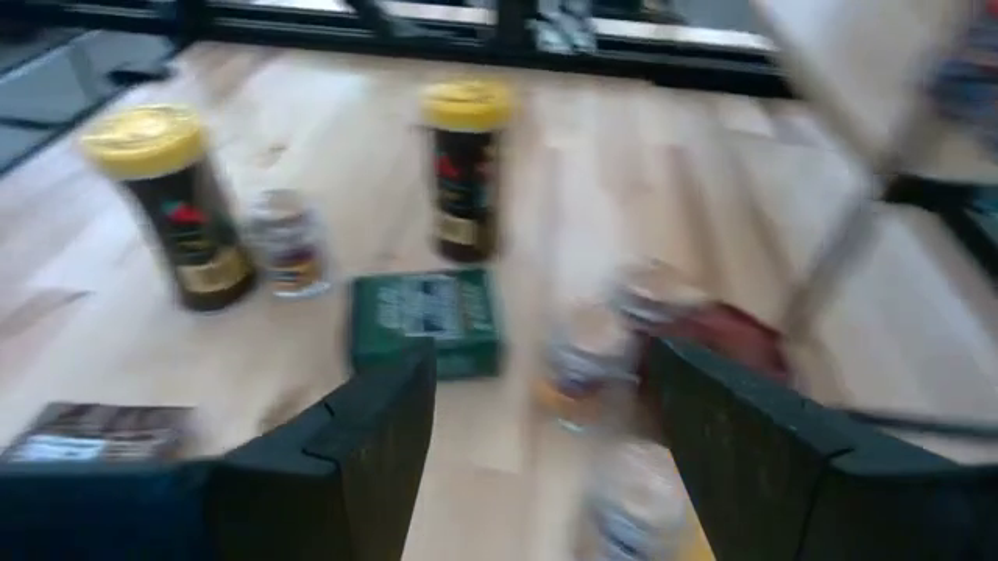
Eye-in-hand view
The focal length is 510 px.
Taken left-right from the claw, the green box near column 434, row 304 is located 4.4 cm to the left.
The small cork-topped jar near column 587, row 348 is positioned to the gripper's right.
The gripper's remaining advance to be level with the small cork-topped jar near column 587, row 348 is 9.9 cm.
The remaining forward travel before the fingers are even with the green box is 14.9 cm.
